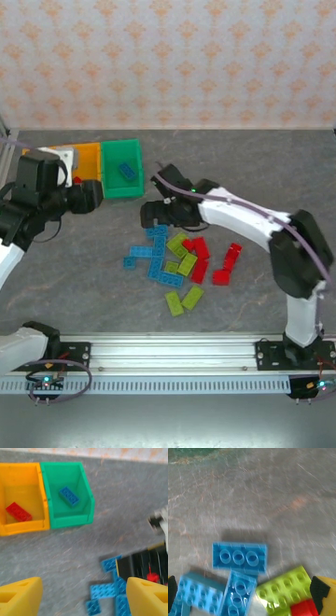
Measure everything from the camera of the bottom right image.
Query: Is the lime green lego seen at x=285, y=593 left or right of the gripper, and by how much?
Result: Around 4.8 centimeters right.
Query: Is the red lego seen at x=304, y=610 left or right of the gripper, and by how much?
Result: Around 6.2 centimeters right.
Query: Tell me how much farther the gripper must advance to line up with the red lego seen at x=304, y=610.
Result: 2.0 centimeters from the fingertips.
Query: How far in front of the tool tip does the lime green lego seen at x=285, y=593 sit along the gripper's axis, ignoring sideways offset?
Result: 4.0 centimeters in the pointing direction.
